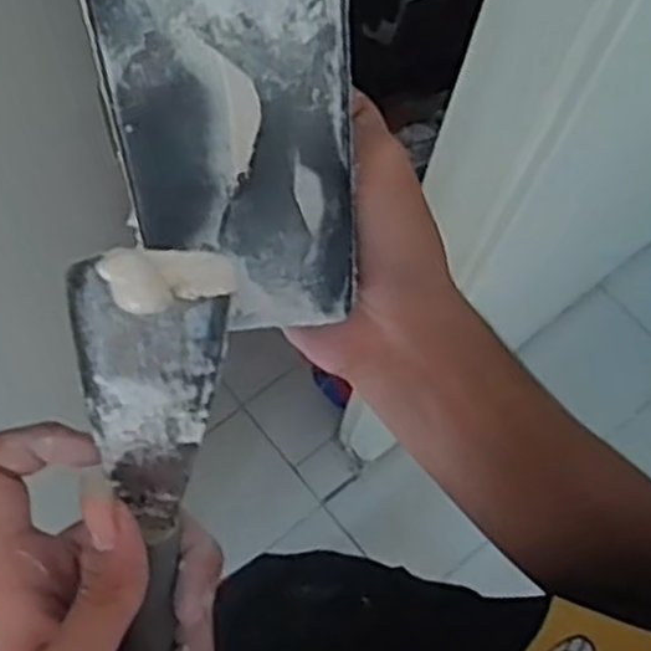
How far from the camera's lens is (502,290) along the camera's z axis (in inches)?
94.48

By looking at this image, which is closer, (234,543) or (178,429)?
(178,429)

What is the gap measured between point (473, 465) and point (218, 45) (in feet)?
0.68

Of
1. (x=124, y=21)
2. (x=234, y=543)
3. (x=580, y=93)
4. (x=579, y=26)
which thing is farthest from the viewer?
(x=234, y=543)

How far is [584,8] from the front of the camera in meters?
0.69

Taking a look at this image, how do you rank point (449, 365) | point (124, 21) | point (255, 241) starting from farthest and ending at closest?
point (449, 365) > point (255, 241) > point (124, 21)

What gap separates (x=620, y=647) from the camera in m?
0.34

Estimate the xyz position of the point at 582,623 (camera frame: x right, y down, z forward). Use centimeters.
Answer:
(10.4, 12.1, 37.4)

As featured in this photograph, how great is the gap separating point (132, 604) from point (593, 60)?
61.4 centimetres

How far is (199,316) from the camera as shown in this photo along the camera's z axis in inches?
10.15

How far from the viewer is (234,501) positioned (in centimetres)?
144.7

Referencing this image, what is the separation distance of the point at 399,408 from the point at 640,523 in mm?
140

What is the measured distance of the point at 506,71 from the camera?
0.81 m

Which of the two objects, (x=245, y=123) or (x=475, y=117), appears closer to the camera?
(x=245, y=123)

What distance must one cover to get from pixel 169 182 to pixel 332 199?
5.3cm

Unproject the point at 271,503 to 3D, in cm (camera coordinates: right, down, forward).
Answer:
(-8.7, 28.5, 144.2)

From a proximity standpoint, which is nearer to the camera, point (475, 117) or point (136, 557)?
point (136, 557)

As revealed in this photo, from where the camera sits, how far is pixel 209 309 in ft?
0.84

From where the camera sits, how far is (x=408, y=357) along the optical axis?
0.34 meters

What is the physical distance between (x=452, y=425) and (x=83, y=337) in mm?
167

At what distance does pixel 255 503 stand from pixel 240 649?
0.83m

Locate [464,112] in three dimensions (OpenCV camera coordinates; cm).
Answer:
(13.3, -20.5, 89.6)

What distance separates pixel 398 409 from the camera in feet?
1.20
